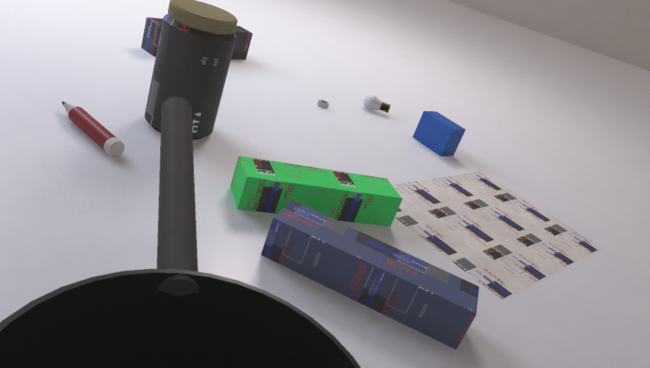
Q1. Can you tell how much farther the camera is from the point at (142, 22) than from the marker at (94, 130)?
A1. 442 millimetres

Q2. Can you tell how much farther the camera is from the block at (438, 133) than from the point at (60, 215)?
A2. 436 millimetres

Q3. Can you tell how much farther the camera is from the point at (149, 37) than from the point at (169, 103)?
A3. 454 millimetres

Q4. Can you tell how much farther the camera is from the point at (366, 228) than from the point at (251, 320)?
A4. 293 millimetres

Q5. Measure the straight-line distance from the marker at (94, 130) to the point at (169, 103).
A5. 197 millimetres

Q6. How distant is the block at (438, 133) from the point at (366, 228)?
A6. 346 millimetres

